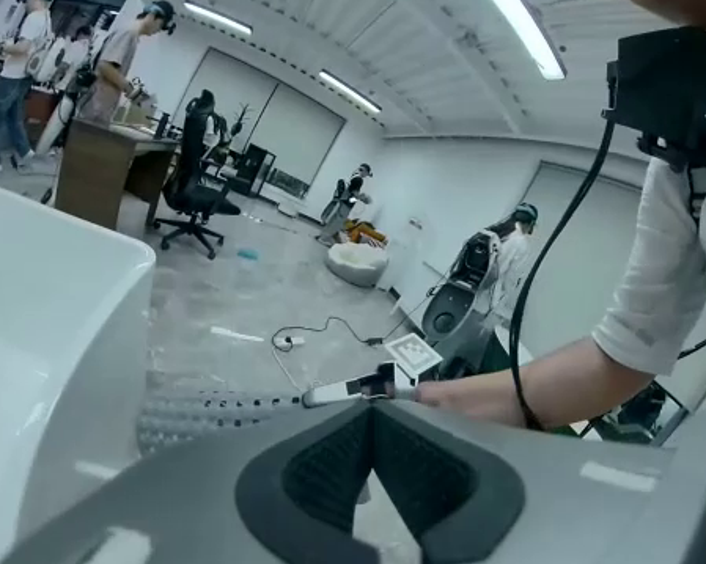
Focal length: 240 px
Q: Not the pixel distance, the real one: how far is the surface at (x=456, y=186) from the surface at (x=329, y=302)?
A: 2.54 metres
Q: Not the pixel distance, the real one: how far is the surface at (x=222, y=239) from the surface at (x=359, y=294)?
A: 1.65 metres
Q: Not the pixel distance, the real one: how far is the surface at (x=176, y=245) from the surface at (x=441, y=118)?
A: 4.24 metres
